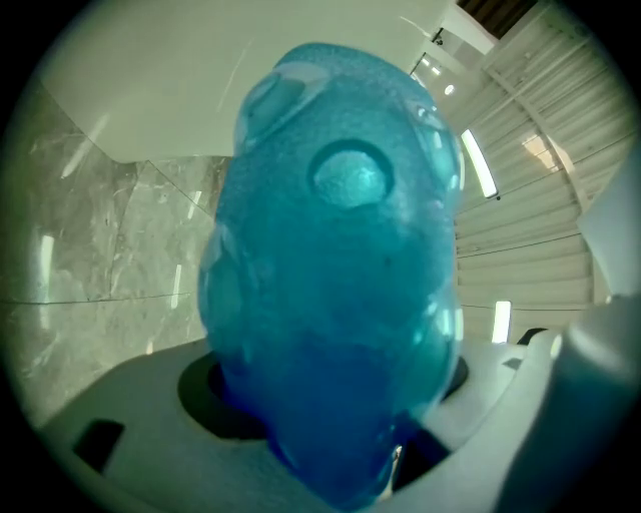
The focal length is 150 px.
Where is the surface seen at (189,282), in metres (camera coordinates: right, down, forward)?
(-0.632, 0.119, 0.566)

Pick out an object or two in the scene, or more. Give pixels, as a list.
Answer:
- mat (341,302)

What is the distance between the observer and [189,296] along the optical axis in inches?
22.37

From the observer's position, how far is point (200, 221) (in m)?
0.601

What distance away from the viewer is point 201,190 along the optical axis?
55.2cm

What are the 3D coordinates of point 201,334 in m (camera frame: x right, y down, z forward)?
(-0.692, 0.436, 0.658)

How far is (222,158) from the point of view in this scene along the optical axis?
63.8cm

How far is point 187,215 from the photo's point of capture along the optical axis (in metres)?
0.497

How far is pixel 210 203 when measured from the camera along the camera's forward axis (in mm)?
654

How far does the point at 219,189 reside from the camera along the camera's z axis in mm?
708

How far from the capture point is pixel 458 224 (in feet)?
6.132
